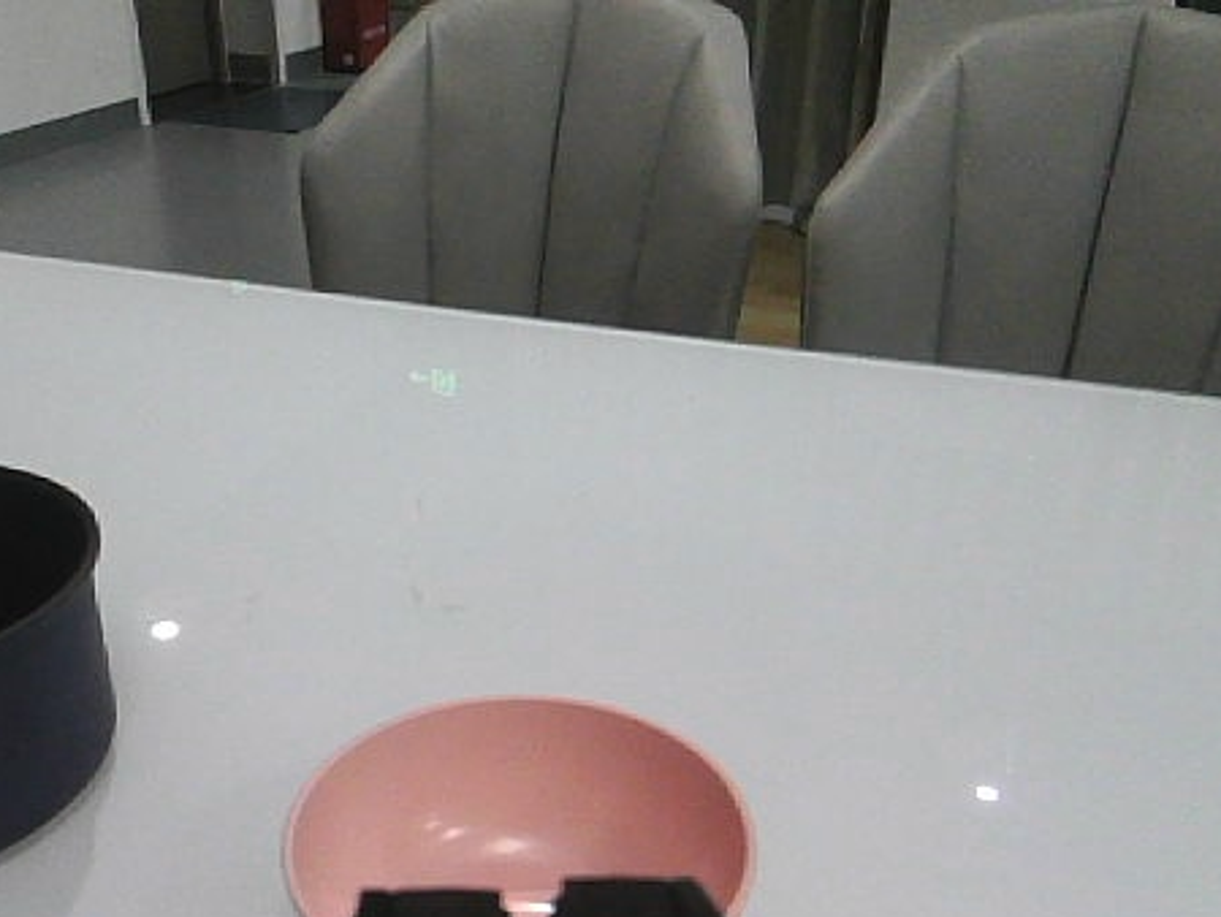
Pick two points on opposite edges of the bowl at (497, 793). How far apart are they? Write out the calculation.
Physical size: about 13.2 cm
Opposite edges: (286, 834), (750, 834)
Apparent size = 750 - 286 = 464 px
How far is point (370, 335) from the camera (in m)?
0.919
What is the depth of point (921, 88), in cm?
119.8
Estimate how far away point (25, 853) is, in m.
0.459
